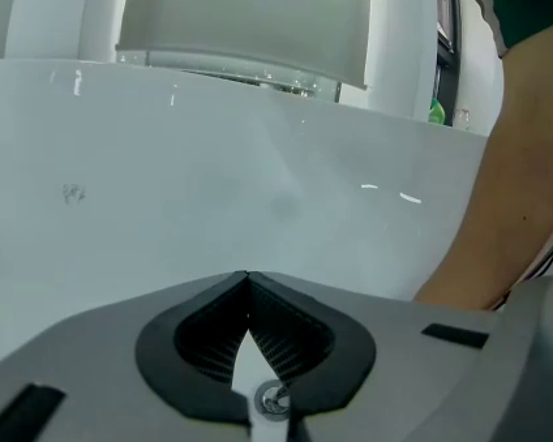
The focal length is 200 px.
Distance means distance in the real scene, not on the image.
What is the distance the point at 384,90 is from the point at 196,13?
0.608m

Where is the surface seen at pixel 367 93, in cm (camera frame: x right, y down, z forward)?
(33.4, -42.6, 57.6)

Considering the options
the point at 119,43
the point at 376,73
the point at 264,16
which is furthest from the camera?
the point at 376,73

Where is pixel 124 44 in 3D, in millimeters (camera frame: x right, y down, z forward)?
(-354, -409, 260)

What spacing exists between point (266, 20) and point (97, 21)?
0.414m

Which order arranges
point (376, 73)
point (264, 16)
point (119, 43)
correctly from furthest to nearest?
point (376, 73) > point (264, 16) > point (119, 43)

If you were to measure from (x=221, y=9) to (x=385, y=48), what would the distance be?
517 millimetres

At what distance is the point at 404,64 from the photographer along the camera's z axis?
0.432m

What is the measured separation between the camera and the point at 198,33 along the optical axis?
1.035 ft

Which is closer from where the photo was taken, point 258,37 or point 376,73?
point 258,37

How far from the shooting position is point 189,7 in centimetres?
26.8

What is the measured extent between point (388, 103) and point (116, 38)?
2.658ft

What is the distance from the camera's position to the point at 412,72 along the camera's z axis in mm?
430

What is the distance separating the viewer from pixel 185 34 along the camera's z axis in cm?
30.6

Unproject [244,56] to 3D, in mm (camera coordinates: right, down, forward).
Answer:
(-69, -416, 386)

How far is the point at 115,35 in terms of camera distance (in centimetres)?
23.3

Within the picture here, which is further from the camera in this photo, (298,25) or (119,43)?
(298,25)

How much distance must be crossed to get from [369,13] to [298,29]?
0.984 ft

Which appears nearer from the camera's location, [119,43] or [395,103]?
[119,43]

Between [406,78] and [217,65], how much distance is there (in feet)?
2.649

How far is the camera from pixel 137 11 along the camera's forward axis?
223 mm

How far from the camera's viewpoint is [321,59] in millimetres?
456

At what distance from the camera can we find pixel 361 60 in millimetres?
498
